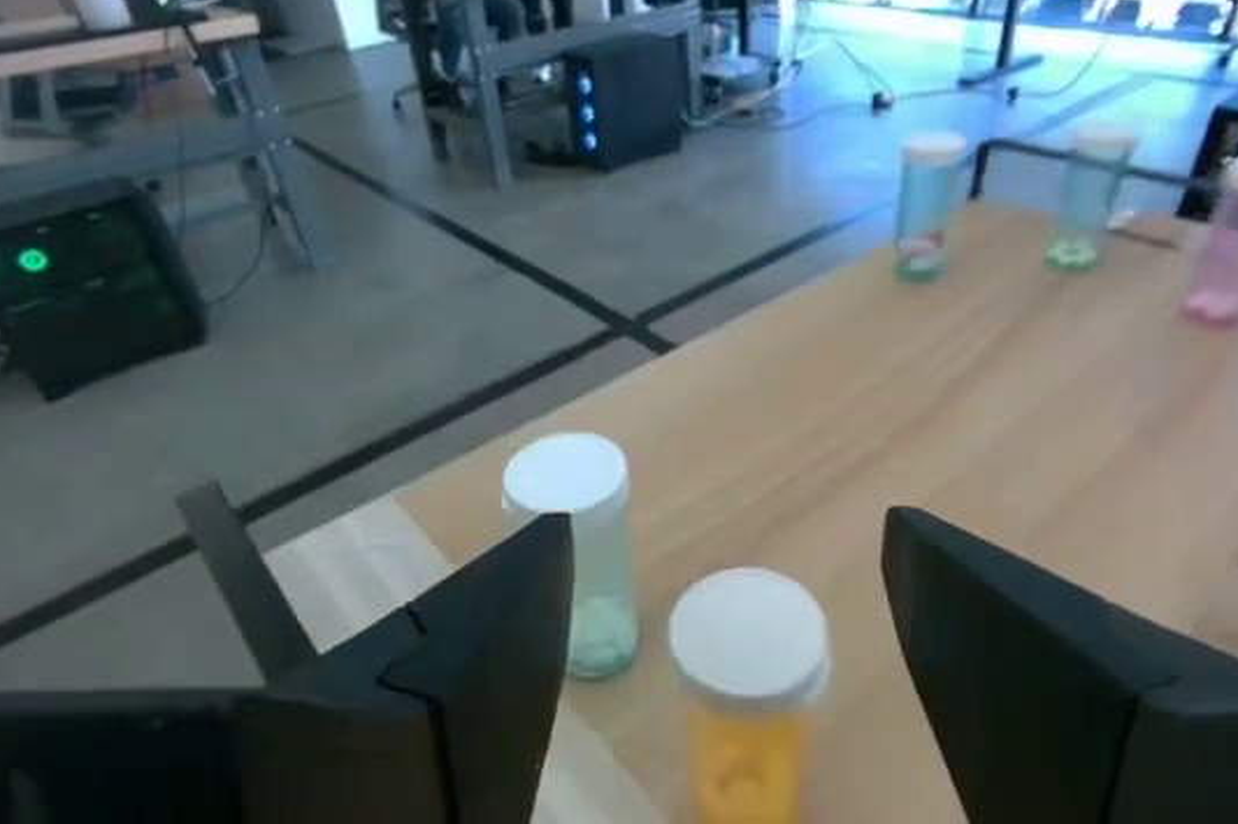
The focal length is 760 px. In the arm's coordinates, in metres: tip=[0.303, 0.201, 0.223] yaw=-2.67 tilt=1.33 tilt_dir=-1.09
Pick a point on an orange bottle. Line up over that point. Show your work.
Orange bottle: pixel (746, 690)
Where the gripper would land: (724, 657)
Gap right in the picture ≈ 0.004 m
Gap up in the picture ≈ -0.006 m
Picture right, in the arm's axes = (cos(yaw), sin(yaw)) = (cos(-2.67), sin(-2.67)) = (-0.891, -0.454)
Picture up, in the arm's axes = (-sin(yaw), cos(yaw)) = (0.454, -0.891)
Move = gap right × picture right + gap up × picture up = 0.004 × (-0.891, -0.454) + (-0.006) × (0.454, -0.891) = (-0.006, 0.004) m
Goal = tip + move = (0.303, 0.201) + (-0.006, 0.004) = (0.297, 0.205) m
Length of the move = √((-0.006)² + 0.004²) = 0.007 m
Lined up already (within 0.02 m)? 0.007 < 0.02, so yes
